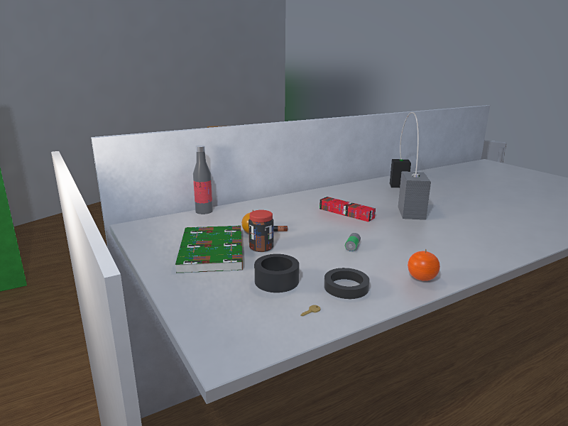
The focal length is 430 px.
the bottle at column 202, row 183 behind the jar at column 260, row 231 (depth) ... 0.27 m
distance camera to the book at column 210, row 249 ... 1.16 m
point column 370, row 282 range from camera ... 1.04 m
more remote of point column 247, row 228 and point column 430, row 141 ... Point column 430, row 141
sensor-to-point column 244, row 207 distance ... 1.55 m
